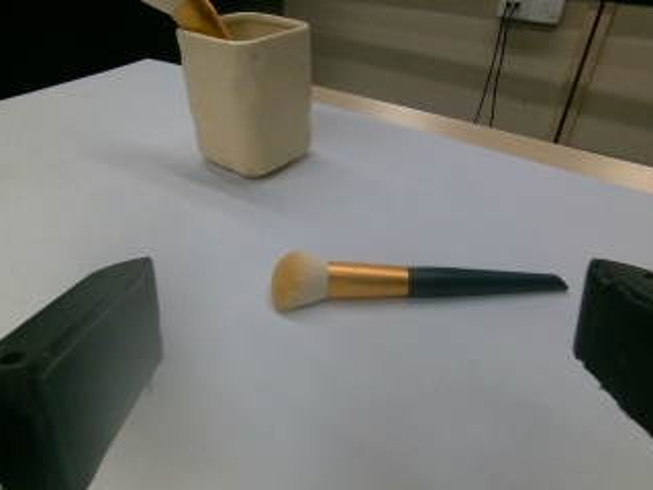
**From the camera, how far is point column 498, row 425 in inches?**
It's 7.7 inches away.

**I'm checking: point column 466, row 437 further than 5 inches from the camera?**
yes

**Who's farther from the camera here, point column 39, row 172 or point column 580, row 458?**
Point column 39, row 172, by depth.

**If I drew a straight line from point column 554, row 60 to point column 580, row 458, how long would it be in inches?**
Roughly 54.1 inches.

**How long would a straight line from point column 378, row 82 to point column 39, row 172 be in inches?**
About 54.4 inches, straight-line.

**Guess how far point column 464, row 25 is from the lens. [inches]**
53.0 inches.

